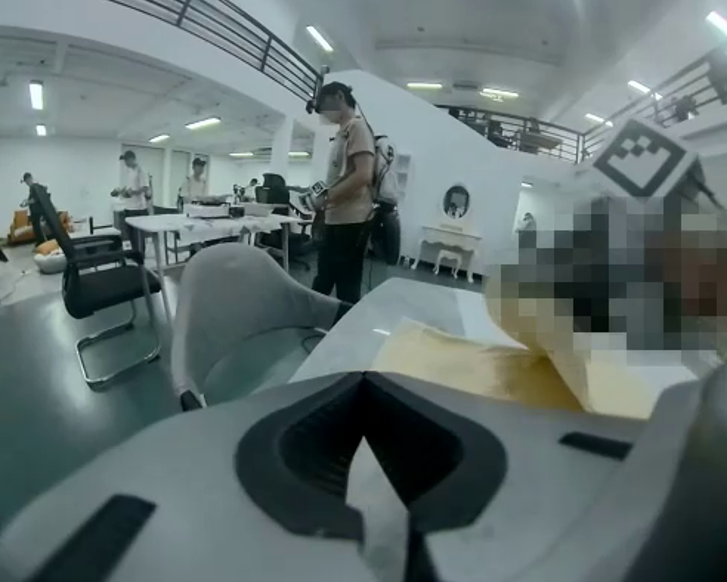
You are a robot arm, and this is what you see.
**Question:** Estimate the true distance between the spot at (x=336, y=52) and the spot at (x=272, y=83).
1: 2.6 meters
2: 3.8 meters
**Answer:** 2

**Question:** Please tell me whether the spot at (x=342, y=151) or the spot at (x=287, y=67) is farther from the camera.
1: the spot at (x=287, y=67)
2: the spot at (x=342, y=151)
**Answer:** 1

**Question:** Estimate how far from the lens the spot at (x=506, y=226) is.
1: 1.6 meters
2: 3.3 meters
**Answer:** 2

